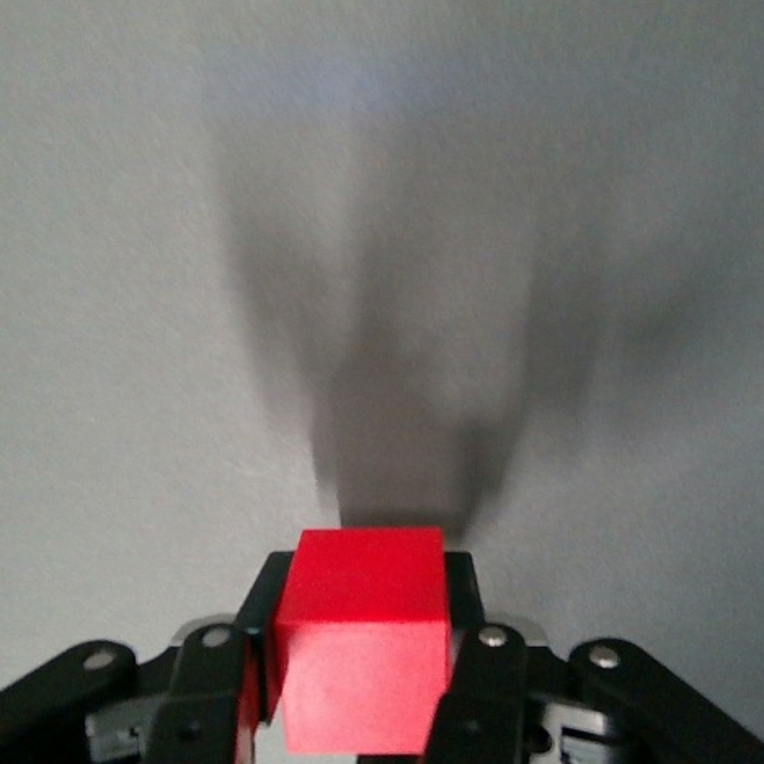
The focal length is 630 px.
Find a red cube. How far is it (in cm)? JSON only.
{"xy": [363, 629], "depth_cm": 12.1}
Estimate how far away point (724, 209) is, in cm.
14.0
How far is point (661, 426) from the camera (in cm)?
16.1
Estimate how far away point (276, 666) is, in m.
0.125
